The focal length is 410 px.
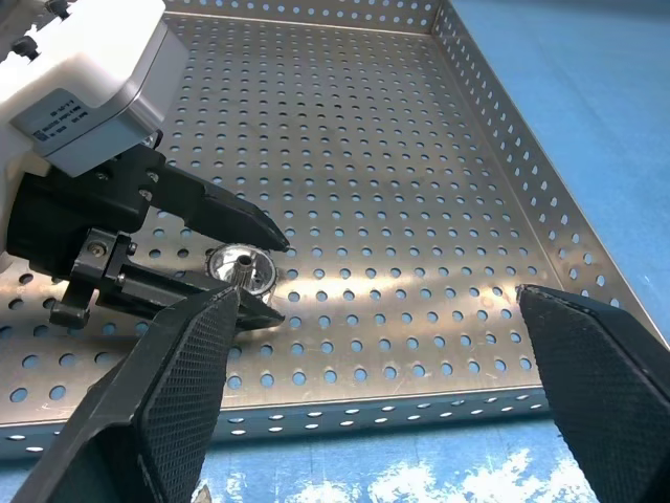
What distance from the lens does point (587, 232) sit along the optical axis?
9.82 inches

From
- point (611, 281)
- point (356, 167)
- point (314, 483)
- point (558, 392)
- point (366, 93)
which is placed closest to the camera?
point (558, 392)

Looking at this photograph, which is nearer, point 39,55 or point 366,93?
point 39,55

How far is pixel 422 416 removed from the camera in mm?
206

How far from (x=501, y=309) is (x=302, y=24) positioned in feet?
1.174

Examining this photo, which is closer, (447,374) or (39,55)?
(39,55)

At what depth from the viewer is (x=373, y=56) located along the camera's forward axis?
1.369 feet

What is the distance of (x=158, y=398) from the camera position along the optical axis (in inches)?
2.47

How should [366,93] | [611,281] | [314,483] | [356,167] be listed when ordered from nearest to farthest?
[314,483], [611,281], [356,167], [366,93]

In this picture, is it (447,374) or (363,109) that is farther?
(363,109)

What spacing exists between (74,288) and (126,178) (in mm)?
48

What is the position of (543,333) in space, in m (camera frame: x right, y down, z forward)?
(0.048, 0.019, 0.092)

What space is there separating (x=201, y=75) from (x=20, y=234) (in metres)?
0.247

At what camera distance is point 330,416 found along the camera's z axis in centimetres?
19.4

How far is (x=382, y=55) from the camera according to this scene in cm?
41.9

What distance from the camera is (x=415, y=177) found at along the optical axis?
12.25 inches

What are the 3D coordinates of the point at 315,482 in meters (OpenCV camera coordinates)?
(-0.006, 0.105, 0.185)

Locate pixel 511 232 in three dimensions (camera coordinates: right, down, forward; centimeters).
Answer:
(12.9, -1.2, 29.2)

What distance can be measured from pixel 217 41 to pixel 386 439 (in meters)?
0.369

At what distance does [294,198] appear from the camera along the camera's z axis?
0.281 meters

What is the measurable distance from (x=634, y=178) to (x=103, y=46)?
0.412m

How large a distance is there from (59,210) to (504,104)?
1.048 ft

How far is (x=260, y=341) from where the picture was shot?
21.0 centimetres
